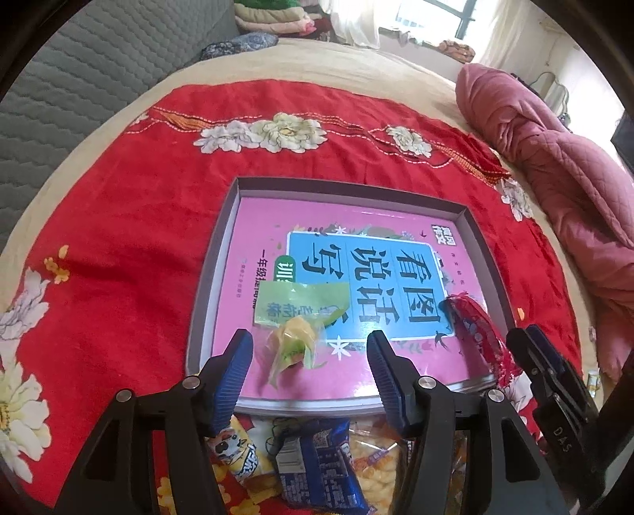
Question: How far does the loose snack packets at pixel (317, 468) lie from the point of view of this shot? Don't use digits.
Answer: Twelve centimetres

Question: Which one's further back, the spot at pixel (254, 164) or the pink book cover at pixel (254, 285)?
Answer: The spot at pixel (254, 164)

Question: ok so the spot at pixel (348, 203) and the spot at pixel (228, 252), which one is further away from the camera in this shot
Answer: The spot at pixel (348, 203)

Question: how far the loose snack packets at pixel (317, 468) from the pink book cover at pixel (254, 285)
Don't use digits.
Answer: Fifteen centimetres

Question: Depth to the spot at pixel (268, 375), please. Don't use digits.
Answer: Seventeen centimetres

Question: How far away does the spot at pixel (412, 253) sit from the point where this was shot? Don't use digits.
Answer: Twenty-five centimetres

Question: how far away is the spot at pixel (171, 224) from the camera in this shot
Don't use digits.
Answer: Twenty-two centimetres

